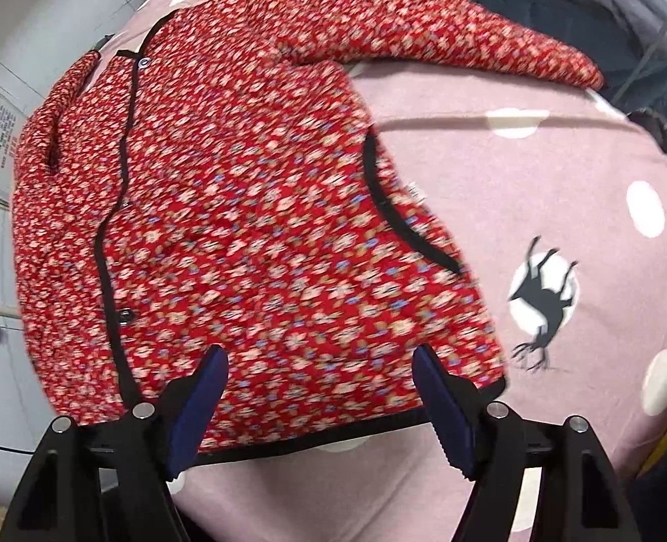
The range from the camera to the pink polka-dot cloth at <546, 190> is 22.3 centimetres.
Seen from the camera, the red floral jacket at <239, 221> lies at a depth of 24.3 centimetres.
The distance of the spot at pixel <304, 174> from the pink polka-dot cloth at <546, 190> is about 21.5 centimetres.
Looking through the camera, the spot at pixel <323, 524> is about 19.3 centimetres away.
